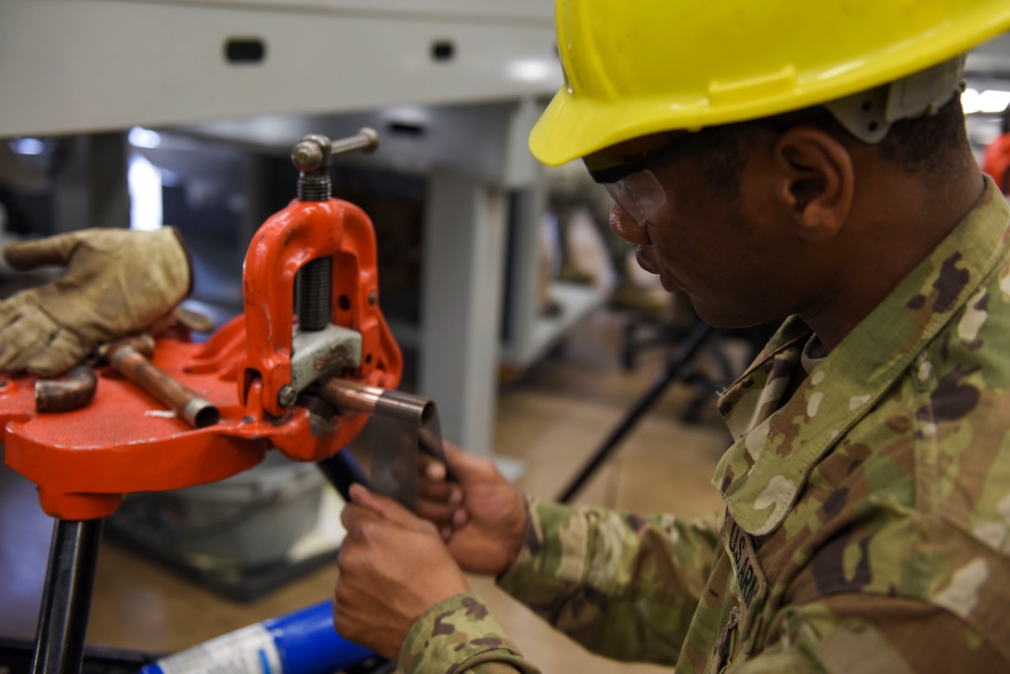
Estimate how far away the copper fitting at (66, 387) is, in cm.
75.4
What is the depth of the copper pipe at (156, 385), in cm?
78.9
